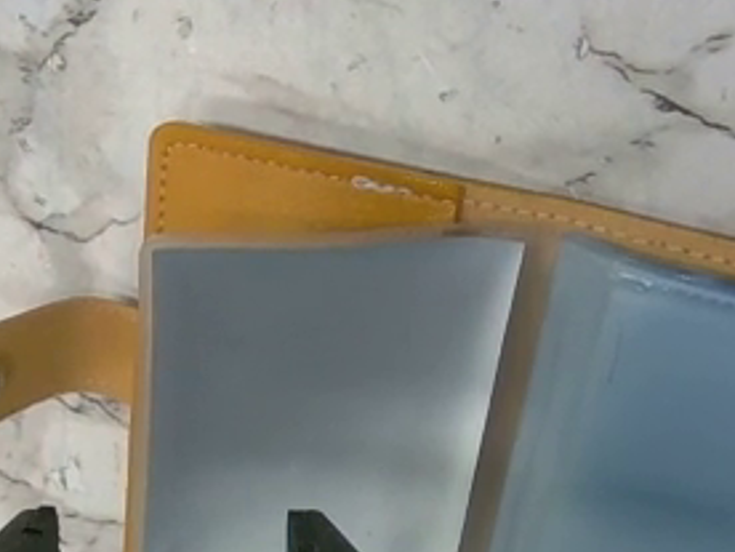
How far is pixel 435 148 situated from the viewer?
0.18 m

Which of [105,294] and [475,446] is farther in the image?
[105,294]

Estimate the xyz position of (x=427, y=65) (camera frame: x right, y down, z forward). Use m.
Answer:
(0.009, -0.033, 0.176)

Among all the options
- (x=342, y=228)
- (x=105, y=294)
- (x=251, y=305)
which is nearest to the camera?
(x=251, y=305)

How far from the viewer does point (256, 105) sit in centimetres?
19.2

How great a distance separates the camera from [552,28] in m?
0.17

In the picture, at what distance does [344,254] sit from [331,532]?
46 mm

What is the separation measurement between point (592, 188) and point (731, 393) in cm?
3.7

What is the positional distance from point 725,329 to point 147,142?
0.11m

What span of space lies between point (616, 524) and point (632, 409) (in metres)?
0.02

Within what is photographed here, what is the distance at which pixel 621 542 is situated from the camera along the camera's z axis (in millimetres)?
169

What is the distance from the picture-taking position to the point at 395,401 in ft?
0.58

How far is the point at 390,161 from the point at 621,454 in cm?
6.1

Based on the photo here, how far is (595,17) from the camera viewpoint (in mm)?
163

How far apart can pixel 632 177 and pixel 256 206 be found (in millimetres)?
63

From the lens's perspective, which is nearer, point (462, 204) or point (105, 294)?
point (462, 204)

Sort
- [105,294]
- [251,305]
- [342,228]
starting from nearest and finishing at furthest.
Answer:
[251,305] → [342,228] → [105,294]

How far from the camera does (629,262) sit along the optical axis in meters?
0.16

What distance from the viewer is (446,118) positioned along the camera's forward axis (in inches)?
6.96

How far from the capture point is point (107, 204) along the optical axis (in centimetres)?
21.4

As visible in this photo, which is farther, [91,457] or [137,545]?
[91,457]

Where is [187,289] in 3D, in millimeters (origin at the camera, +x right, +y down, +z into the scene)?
(-27, 2, 155)

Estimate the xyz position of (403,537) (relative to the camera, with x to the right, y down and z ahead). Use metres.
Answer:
(0.006, 0.047, 0.189)
